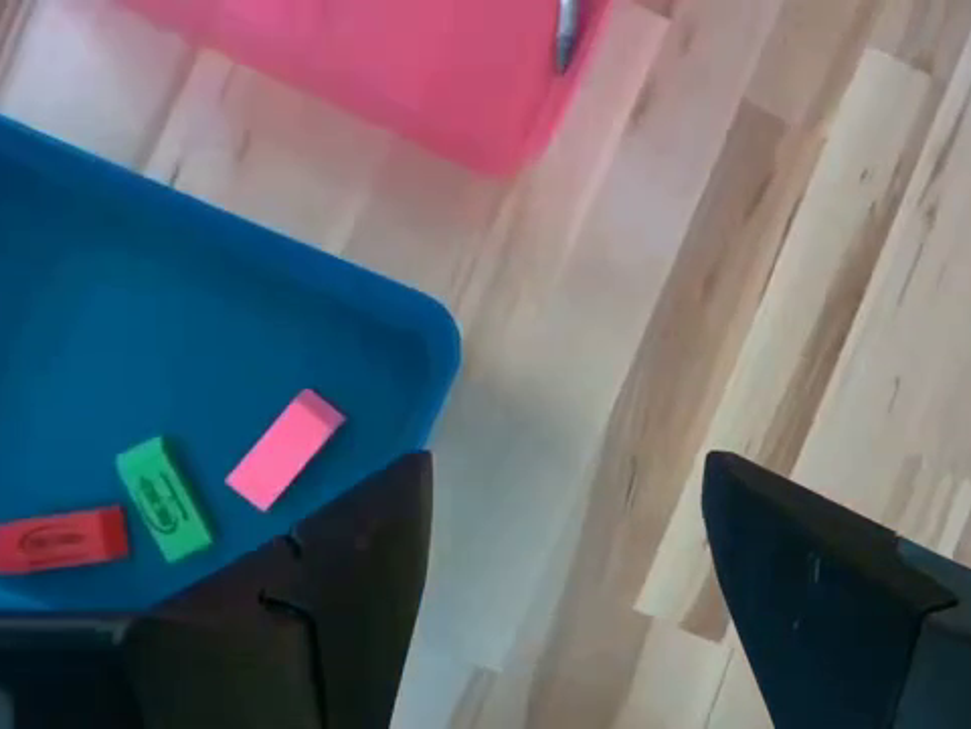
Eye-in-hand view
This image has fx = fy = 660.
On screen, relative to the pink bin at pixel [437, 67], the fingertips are lower.
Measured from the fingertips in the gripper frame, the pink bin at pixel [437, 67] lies 47 millimeters to the left, 82 millimeters up and 216 millimeters forward.
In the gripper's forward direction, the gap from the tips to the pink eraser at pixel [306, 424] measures 150 millimeters.
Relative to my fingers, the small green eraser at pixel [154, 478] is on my left.
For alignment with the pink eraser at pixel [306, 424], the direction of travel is left.
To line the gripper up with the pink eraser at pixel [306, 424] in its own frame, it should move 99 millimeters to the left and 58 millimeters down.
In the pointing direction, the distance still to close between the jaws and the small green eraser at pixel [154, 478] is 138 millimeters.
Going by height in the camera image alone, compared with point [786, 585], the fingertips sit higher.
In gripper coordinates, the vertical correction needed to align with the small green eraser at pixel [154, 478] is 77 millimeters down.
